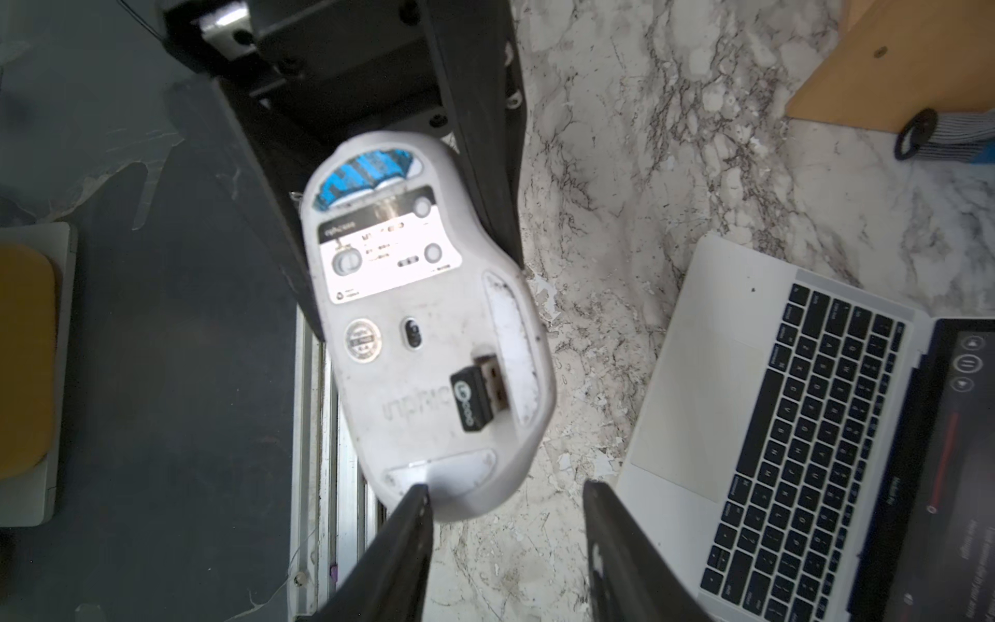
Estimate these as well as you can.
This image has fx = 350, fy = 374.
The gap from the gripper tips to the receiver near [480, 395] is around 3 cm.
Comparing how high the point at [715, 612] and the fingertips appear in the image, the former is lower.
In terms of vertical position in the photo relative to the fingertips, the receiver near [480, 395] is further up.
